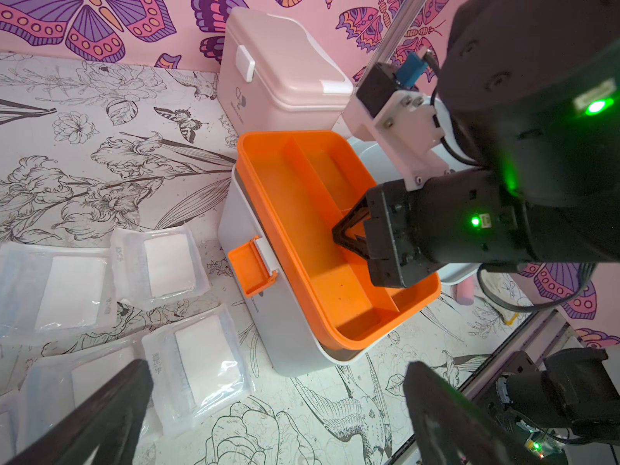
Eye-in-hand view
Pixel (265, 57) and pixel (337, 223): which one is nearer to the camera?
Pixel (337, 223)
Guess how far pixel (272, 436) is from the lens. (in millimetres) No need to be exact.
Around 278 mm
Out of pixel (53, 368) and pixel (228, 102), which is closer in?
Pixel (53, 368)
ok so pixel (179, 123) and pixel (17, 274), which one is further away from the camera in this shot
Pixel (179, 123)
